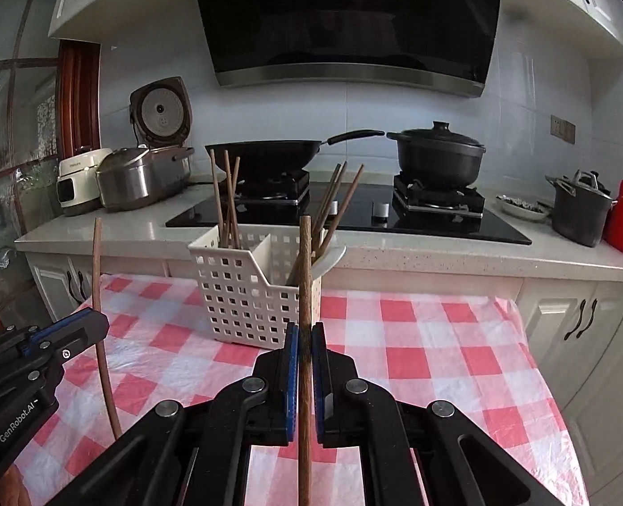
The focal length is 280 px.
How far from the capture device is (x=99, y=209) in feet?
2.60

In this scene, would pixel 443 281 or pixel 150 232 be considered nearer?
pixel 443 281

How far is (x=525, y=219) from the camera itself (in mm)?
628

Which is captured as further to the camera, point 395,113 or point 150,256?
point 395,113

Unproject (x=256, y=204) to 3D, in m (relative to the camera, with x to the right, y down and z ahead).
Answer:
(-0.134, -0.120, 0.659)

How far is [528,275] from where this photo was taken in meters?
0.41

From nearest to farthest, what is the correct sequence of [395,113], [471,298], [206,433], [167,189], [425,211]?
[206,433]
[471,298]
[425,211]
[167,189]
[395,113]

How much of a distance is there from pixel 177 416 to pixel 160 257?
498 mm

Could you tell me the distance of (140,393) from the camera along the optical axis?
0.857 feet

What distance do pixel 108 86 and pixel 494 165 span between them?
1.75m

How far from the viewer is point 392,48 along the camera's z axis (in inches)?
25.24

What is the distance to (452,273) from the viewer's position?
42.6 centimetres

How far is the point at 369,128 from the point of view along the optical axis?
35.22 inches

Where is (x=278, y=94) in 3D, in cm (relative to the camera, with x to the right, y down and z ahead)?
(-11.7, -57.3, 87.2)

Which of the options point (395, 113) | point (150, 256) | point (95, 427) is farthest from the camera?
point (395, 113)

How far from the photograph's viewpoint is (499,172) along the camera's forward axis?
2.898 feet

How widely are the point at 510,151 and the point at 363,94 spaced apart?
0.63 meters

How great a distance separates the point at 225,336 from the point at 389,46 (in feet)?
2.86

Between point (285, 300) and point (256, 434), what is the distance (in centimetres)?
24.2

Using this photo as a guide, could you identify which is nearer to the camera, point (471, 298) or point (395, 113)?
point (471, 298)

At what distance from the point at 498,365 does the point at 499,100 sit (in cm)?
99.7

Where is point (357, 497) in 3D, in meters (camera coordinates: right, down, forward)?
(0.043, 0.214, 0.169)

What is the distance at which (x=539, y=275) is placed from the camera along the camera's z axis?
40.5 cm
